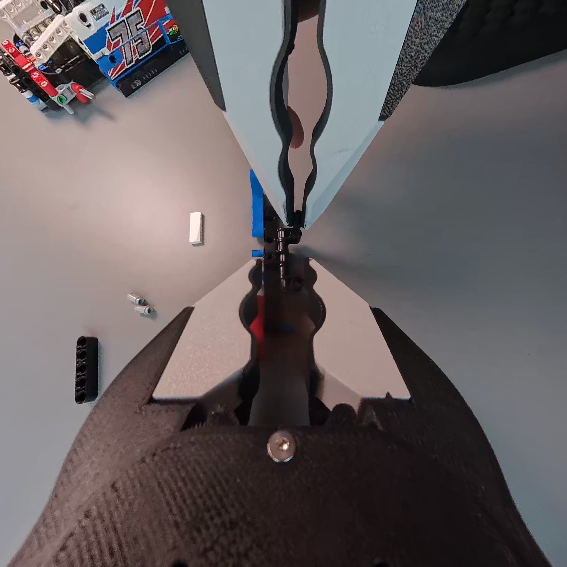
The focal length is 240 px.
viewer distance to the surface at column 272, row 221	160 mm
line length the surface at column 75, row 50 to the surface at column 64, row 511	332 mm
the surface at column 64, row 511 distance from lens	44 mm
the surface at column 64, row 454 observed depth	137 mm
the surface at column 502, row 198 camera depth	156 mm
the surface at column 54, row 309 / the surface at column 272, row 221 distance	162 mm
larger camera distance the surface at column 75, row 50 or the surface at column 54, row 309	The surface at column 75, row 50
